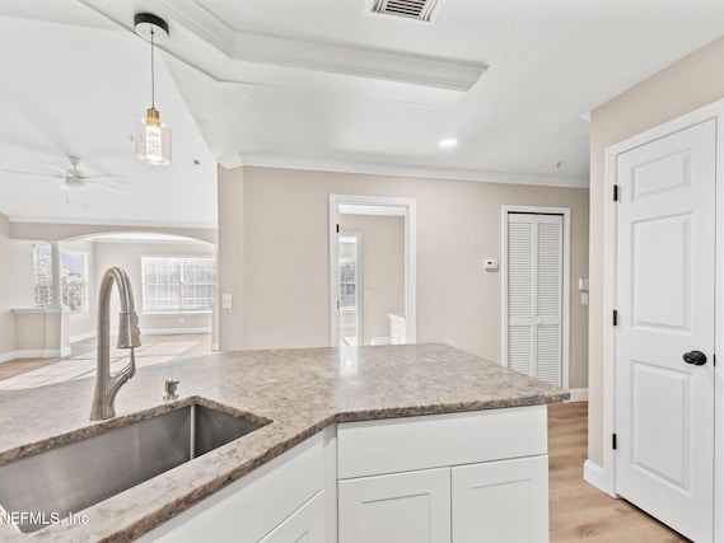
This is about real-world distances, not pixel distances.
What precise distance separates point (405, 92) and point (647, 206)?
1456 mm

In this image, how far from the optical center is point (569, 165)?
3.57 metres

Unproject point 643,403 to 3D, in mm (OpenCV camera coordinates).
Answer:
(1544, 726, 2060)

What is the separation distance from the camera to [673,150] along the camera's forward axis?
1.90m

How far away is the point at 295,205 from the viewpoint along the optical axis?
11.0 ft

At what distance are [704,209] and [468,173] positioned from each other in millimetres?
2181

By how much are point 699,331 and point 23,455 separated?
8.36 ft

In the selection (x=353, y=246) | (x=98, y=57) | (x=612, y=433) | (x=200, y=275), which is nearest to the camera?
(x=612, y=433)

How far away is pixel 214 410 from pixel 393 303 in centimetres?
508

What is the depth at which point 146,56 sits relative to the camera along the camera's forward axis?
8.54 ft

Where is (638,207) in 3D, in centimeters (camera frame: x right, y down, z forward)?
(153, -35, 209)

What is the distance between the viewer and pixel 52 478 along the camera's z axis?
2.78ft

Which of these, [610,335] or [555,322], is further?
[555,322]

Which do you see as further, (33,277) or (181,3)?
(33,277)

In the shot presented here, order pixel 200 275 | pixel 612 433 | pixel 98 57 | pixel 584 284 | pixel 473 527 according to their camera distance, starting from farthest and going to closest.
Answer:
pixel 200 275, pixel 584 284, pixel 98 57, pixel 612 433, pixel 473 527

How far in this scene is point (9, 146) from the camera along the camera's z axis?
433 centimetres

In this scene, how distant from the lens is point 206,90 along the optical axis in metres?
2.13

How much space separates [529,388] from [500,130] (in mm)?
2070

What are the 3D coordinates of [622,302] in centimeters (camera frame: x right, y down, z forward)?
(152, 18, 218)

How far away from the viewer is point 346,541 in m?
1.12

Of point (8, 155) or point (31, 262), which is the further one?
point (31, 262)

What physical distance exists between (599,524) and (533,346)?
6.73ft

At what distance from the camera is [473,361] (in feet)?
5.66
